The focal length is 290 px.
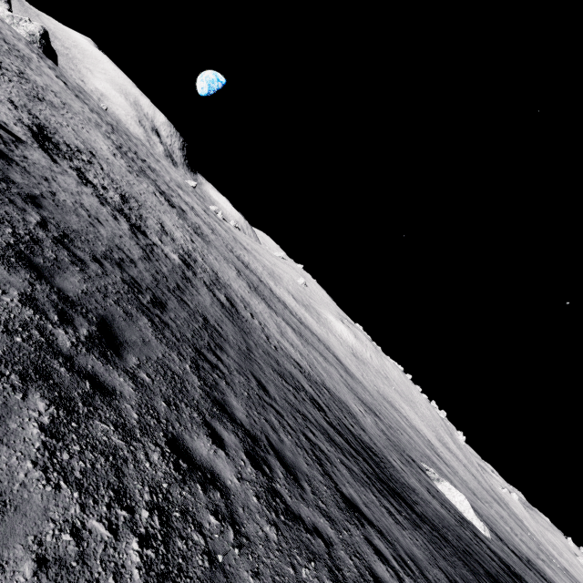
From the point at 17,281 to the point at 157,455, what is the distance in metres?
3.21

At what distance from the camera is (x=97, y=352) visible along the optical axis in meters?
4.20

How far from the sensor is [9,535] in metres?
1.81

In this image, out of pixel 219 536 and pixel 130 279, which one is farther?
pixel 130 279

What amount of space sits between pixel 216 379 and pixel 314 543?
380 cm

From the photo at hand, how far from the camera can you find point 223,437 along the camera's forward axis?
16.0 ft

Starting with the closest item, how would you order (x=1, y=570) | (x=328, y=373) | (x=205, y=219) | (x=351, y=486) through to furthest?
(x=1, y=570)
(x=351, y=486)
(x=328, y=373)
(x=205, y=219)

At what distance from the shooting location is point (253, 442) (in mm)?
5633

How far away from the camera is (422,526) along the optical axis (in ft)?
33.8

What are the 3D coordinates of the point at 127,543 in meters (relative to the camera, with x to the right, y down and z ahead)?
(-1.29, 1.99, 2.30)

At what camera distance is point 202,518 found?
3.09 m

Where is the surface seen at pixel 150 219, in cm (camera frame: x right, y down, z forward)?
(-1018, -517, 2108)

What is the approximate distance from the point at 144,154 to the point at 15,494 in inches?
3484

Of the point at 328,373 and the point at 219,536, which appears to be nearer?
the point at 219,536

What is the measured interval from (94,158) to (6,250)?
23069 millimetres

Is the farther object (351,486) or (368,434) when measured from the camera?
(368,434)

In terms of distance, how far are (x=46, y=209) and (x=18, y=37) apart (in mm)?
75981

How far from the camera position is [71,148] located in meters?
19.4

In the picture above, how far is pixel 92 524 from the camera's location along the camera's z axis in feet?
7.30

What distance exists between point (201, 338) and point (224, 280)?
654 inches

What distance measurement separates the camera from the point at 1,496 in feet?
6.37

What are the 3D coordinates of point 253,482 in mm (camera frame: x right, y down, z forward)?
(-576, 2908, 4441)

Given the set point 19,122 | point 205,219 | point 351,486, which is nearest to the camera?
point 351,486
